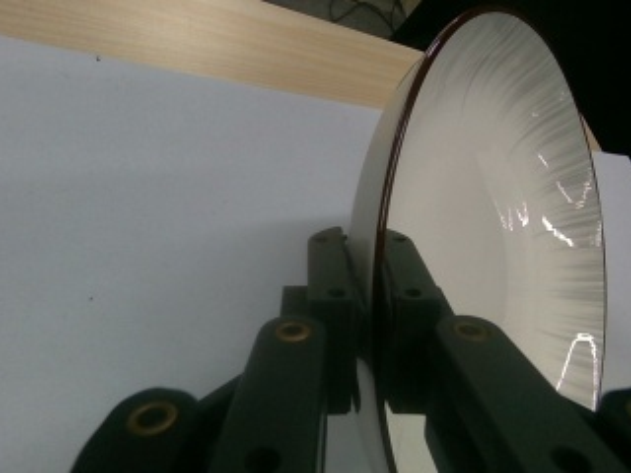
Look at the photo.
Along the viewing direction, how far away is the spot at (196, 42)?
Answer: Approximately 25.6 cm.
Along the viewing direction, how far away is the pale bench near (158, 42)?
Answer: Approximately 24.1 cm.
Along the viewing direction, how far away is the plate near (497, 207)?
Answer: Approximately 19.7 cm.
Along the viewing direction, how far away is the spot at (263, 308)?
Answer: Approximately 17.9 cm.
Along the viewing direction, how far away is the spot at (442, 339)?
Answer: Approximately 6.9 cm.
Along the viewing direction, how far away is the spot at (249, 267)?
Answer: Approximately 18.4 cm.
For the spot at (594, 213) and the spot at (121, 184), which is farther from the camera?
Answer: The spot at (594, 213).
